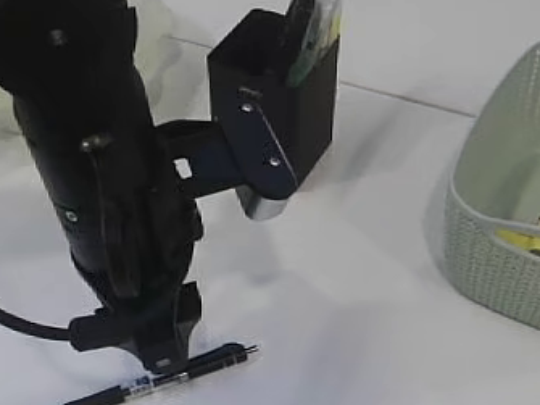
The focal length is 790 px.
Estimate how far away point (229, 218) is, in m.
0.612
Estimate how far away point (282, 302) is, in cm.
55.9
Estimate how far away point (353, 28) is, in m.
0.758
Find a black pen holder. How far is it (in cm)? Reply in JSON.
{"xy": [299, 112], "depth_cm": 56.4}
